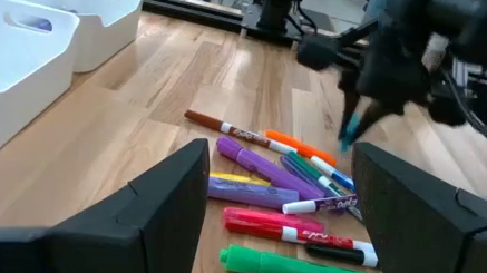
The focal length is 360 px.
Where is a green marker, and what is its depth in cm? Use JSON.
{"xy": [289, 270], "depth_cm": 25.6}
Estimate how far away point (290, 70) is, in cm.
63.1
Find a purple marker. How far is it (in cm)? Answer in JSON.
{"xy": [246, 158], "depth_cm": 36.2}
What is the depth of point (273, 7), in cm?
72.7
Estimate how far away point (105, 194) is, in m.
0.298
